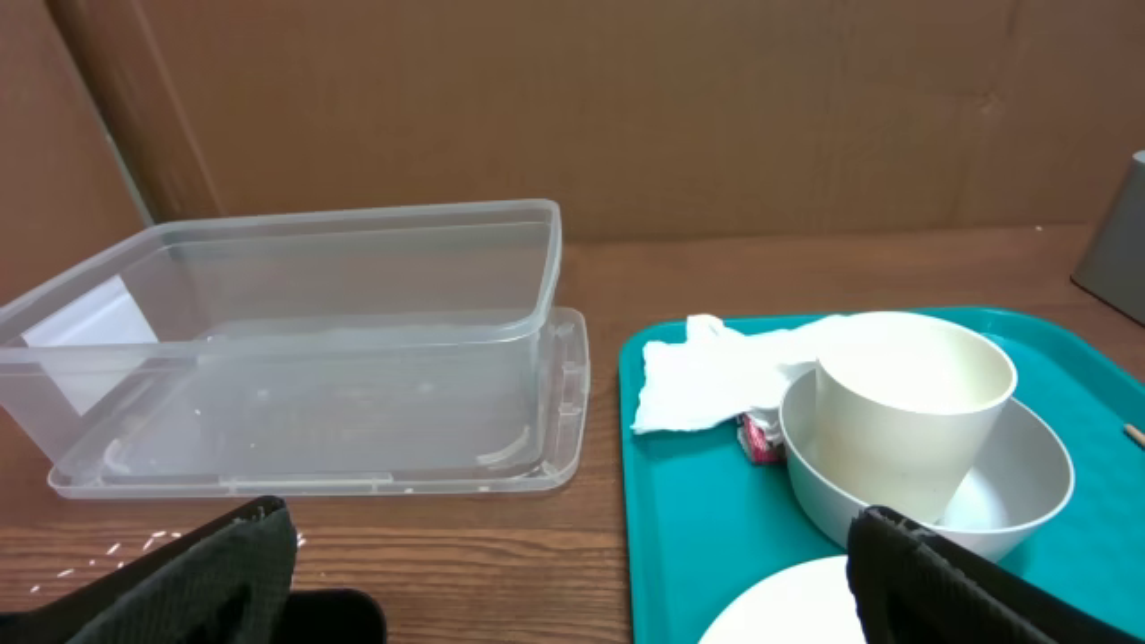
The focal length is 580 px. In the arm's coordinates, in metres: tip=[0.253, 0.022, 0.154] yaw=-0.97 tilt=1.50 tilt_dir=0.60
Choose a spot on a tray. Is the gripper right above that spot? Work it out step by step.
Tray: at (721, 530)
Where the gripper would land: below the image
Offset right in the image: about 0.065 m
Offset up in the image: about 0.131 m
Image right, in the arm's axes = (cos(yaw), sin(yaw)) = (cos(-0.97), sin(-0.97)) = (0.565, -0.825)
Image up, in the arm's axes = (-sin(yaw), cos(yaw)) = (0.825, 0.565)
Move = offset right * image right + offset up * image up = 0.065 * (0.565, -0.825) + 0.131 * (0.825, 0.565) = (0.145, 0.020) m
Goal = tip + move = (0.253, 0.022) + (0.145, 0.020) = (0.398, 0.042) m
Distance to move = sqrt(0.145^2 + 0.020^2) = 0.146 m
Lined up (within 0.02 m)? 0.146 >= 0.02, so no
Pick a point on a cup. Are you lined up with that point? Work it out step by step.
Cup: at (916, 381)
Where the gripper would land: below the image
Offset right in the image: about 0.153 m
Offset up in the image: about 0.150 m
Image right, in the arm's axes = (cos(yaw), sin(yaw)) = (cos(-0.97), sin(-0.97)) = (0.565, -0.825)
Image up, in the arm's axes = (-sin(yaw), cos(yaw)) = (0.825, 0.565)
Move = offset right * image right + offset up * image up = 0.153 * (0.565, -0.825) + 0.150 * (0.825, 0.565) = (0.210, -0.041) m
Goal = tip + move = (0.253, 0.022) + (0.210, -0.041) = (0.463, -0.019) m
Distance to move = sqrt(0.210^2 + (-0.041)^2) = 0.214 m
Lined up (within 0.02 m)? 0.214 >= 0.02, so no
